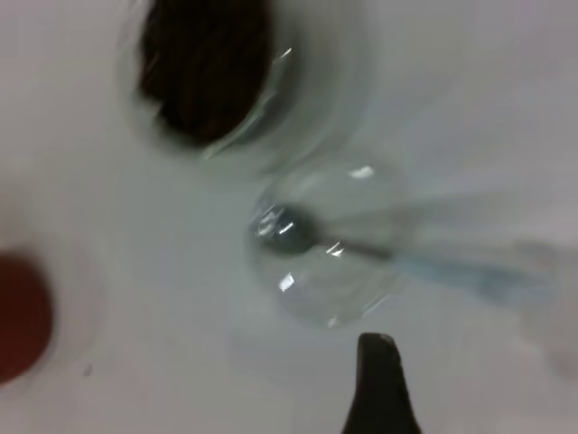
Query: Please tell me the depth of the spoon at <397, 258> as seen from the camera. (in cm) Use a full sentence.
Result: From the lens, the spoon at <397, 258> is about 27 cm away.
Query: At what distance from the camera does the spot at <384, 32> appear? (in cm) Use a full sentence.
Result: The estimated depth of the spot at <384, 32> from the camera is 27 cm.
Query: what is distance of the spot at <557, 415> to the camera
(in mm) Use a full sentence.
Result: The camera sees the spot at <557, 415> at a depth of 235 mm.
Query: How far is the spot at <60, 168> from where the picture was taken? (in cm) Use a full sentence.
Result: Seen from the camera, the spot at <60, 168> lies at a depth of 39 cm.
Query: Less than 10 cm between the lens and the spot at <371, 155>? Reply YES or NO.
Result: NO
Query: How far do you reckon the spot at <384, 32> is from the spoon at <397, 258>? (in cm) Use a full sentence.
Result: The actual distance between the spot at <384, 32> and the spoon at <397, 258> is close to 11 cm.
